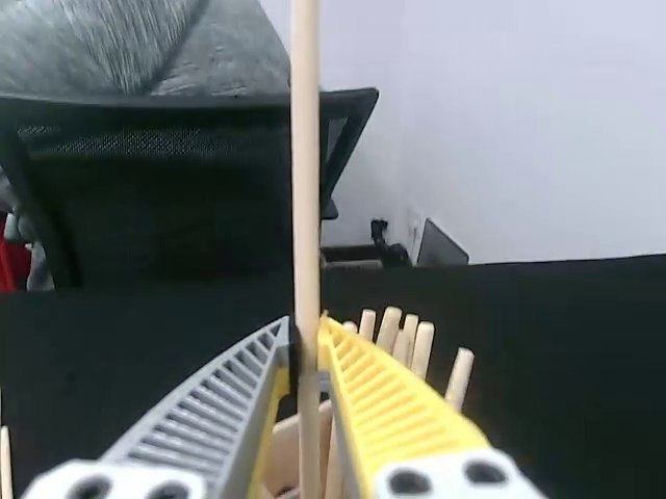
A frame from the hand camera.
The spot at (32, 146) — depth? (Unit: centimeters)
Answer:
49.8 cm
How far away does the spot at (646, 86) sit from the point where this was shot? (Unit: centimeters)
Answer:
77.1 cm
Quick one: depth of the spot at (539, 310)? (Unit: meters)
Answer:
0.496 m
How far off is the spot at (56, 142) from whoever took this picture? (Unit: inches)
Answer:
19.5 in
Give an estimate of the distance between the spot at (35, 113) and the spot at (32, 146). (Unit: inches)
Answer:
1.6 in
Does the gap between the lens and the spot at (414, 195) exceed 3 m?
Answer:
no
